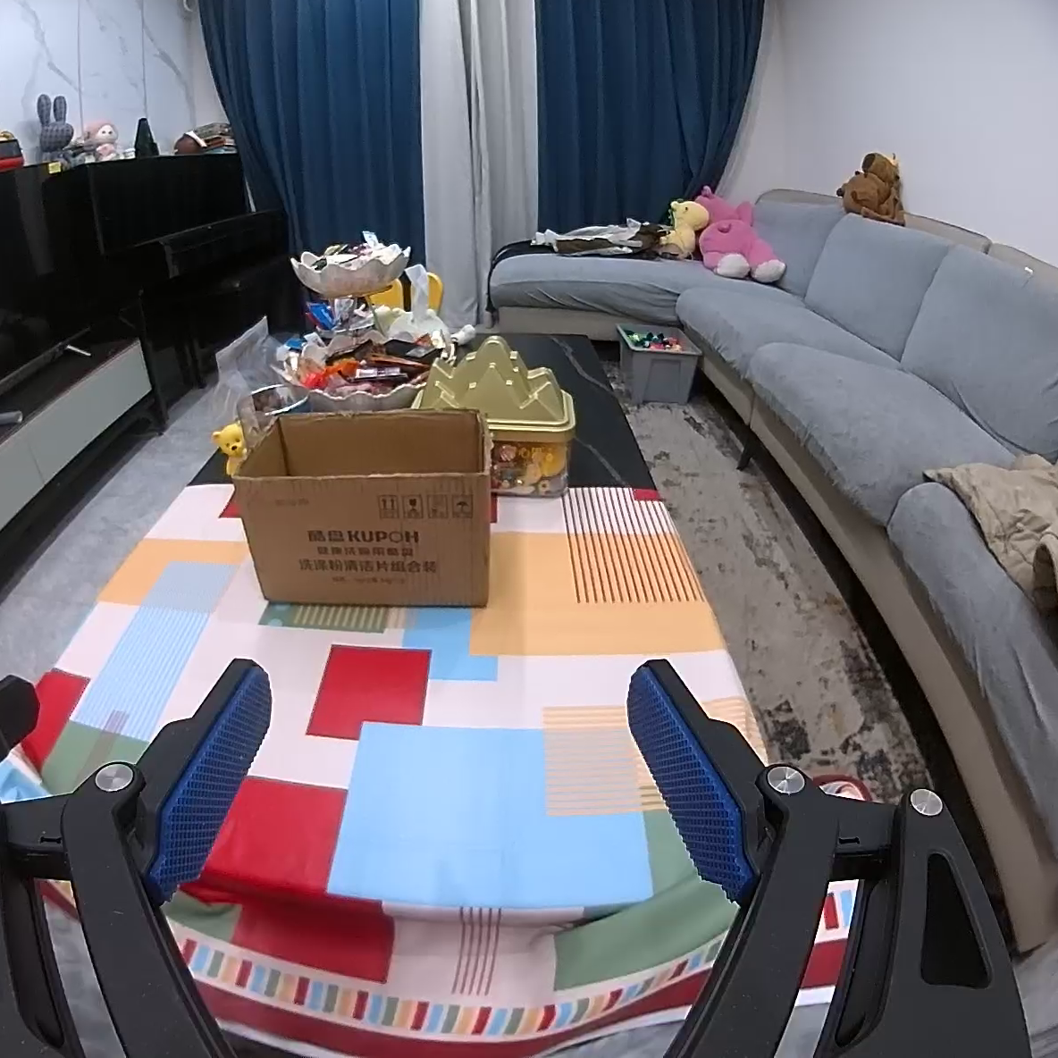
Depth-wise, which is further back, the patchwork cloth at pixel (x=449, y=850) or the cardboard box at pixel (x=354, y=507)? cardboard box
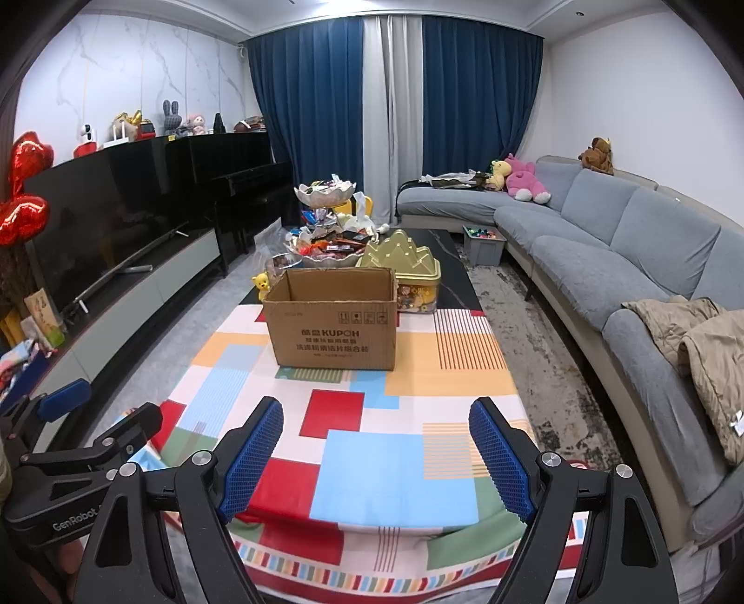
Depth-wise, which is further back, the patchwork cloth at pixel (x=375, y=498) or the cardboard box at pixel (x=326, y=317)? cardboard box
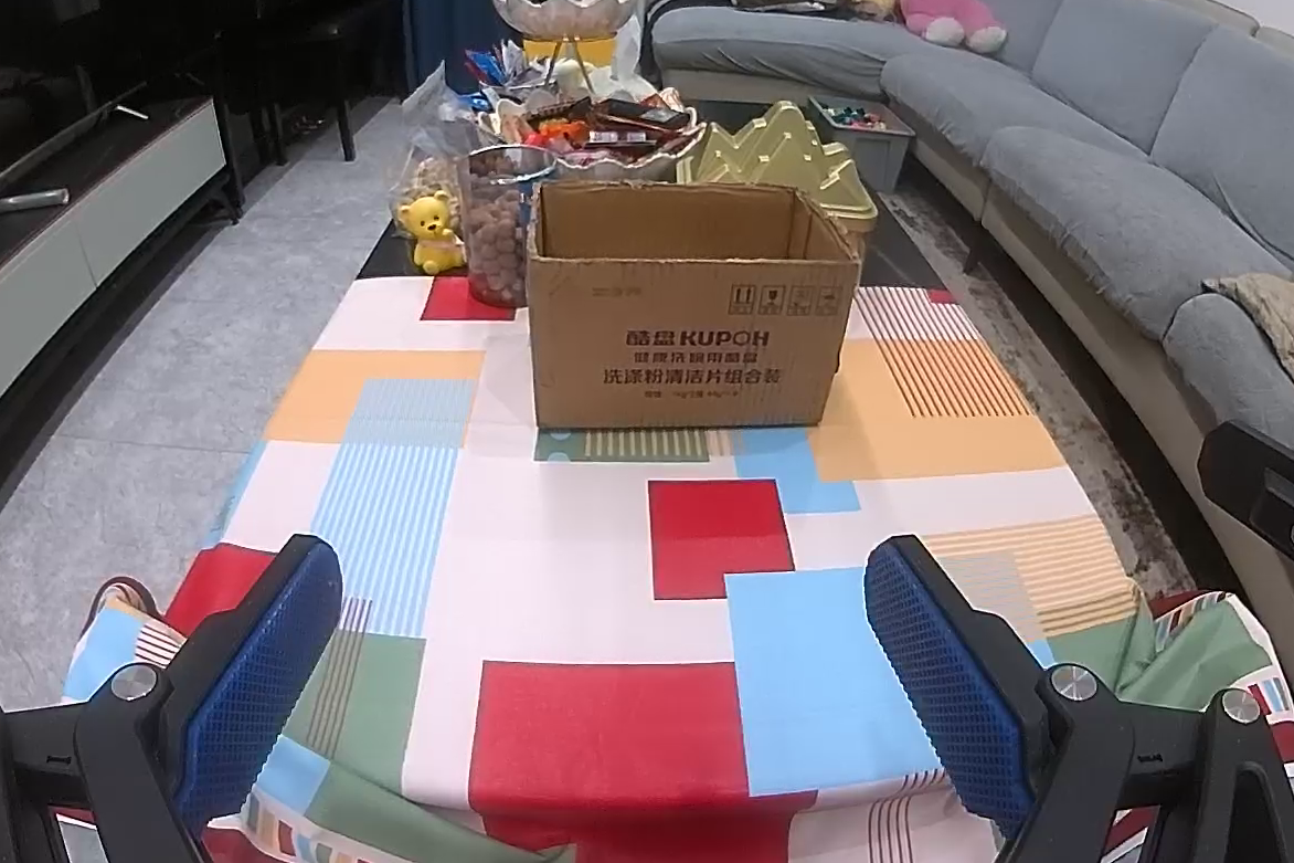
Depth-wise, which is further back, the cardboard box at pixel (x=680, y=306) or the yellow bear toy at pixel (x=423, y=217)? yellow bear toy
